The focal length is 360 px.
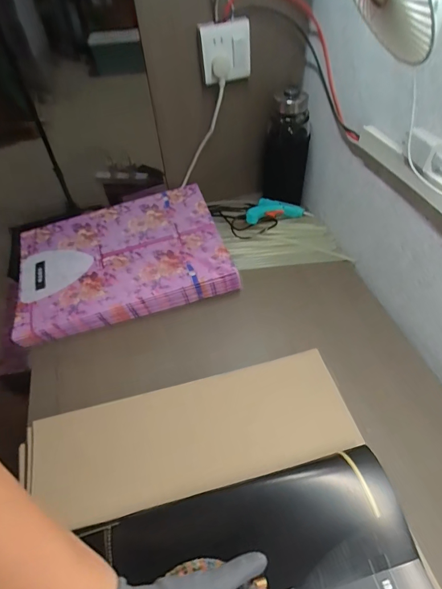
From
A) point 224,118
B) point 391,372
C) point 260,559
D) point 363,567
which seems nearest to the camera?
point 260,559

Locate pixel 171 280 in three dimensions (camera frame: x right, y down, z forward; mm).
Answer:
(-86, -24, 628)

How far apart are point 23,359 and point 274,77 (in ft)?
3.440

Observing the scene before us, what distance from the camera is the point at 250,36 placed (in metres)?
0.609

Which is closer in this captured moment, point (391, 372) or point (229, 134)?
point (391, 372)

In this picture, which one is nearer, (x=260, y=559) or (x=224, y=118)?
(x=260, y=559)

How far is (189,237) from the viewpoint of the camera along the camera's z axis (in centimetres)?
70.7

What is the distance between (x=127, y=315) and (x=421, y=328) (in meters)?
0.490

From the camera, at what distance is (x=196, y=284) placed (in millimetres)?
632

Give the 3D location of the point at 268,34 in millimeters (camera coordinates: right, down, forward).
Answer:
(83, -455, 630)

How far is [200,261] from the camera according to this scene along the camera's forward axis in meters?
0.661

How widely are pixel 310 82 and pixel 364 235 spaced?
0.322 m

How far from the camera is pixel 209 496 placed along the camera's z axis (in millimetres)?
387

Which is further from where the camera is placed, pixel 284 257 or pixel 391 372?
pixel 284 257

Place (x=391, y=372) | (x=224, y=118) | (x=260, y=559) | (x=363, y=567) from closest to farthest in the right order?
(x=260, y=559), (x=363, y=567), (x=391, y=372), (x=224, y=118)

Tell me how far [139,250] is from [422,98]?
1.672 feet

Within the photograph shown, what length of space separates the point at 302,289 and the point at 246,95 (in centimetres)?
38.3

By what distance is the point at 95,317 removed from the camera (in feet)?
2.019

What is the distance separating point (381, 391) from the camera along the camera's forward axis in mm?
617

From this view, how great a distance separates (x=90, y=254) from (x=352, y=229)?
521 millimetres

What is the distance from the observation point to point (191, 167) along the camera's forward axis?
79.1 cm

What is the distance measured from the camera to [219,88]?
0.655m

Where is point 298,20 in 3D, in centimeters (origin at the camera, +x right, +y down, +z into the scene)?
(13.6, -48.4, 63.6)
